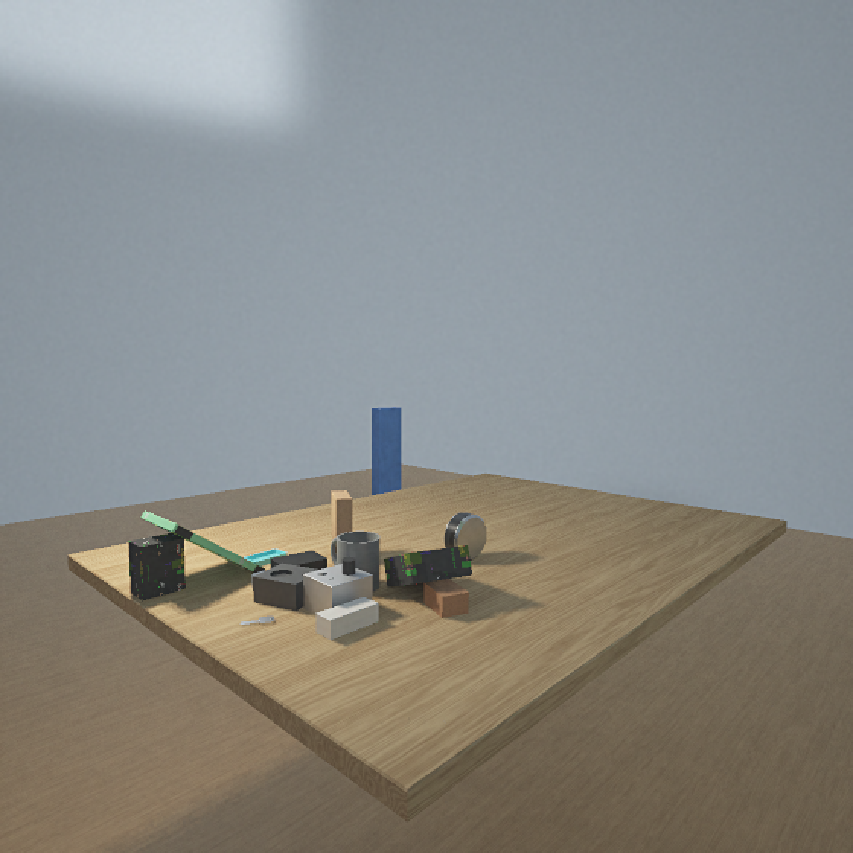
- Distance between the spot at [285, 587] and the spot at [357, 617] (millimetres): 131
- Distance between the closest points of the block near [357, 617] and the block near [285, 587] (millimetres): 78
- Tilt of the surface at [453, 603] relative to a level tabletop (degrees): 89
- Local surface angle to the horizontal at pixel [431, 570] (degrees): 69
